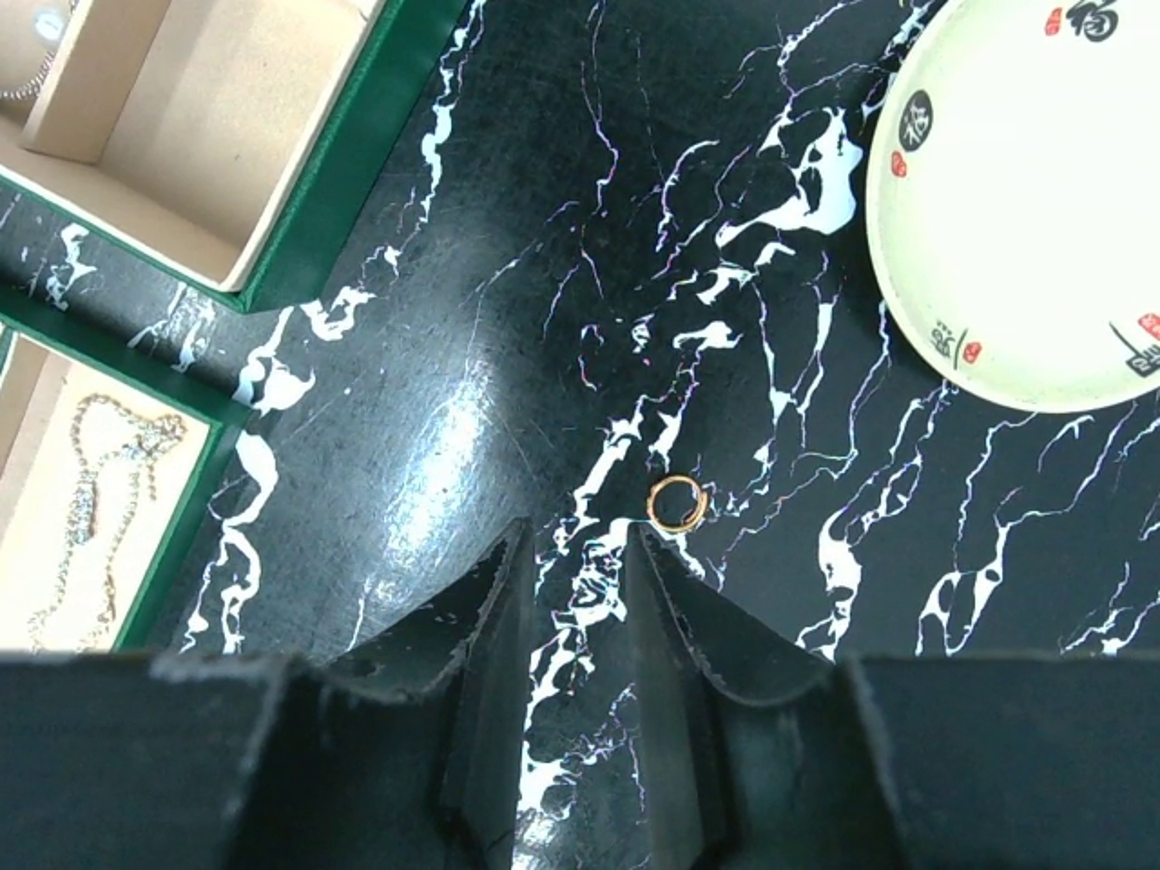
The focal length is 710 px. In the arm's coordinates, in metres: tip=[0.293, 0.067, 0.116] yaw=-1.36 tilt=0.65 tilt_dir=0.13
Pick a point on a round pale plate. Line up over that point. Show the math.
Round pale plate: at (1012, 189)
Spot straight below the gripper: (562, 431)
Gap right in the image: about 0.155 m
Gap up in the image: about 0.083 m
Image right, in the arm's axes = (cos(yaw), sin(yaw)) = (cos(-1.36), sin(-1.36)) = (0.209, -0.978)
Image up, in the arm's axes = (-sin(yaw), cos(yaw)) = (0.978, 0.209)
Move = gap right * image right + gap up * image up = 0.155 * (0.209, -0.978) + 0.083 * (0.978, 0.209) = (0.114, -0.134) m
New position = tip + move = (0.293, 0.067) + (0.114, -0.134) = (0.407, -0.067) m
Length of the move = sqrt(0.114^2 + (-0.134)^2) = 0.176 m
Lined up already (within 0.02 m)? 0.176 >= 0.02, so no
